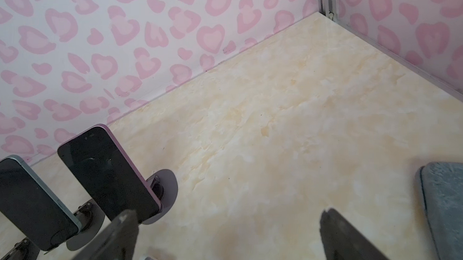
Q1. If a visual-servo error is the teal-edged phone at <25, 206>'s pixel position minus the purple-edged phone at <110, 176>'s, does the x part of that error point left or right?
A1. Left.

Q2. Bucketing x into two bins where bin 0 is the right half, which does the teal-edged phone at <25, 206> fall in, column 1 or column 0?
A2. Column 1.

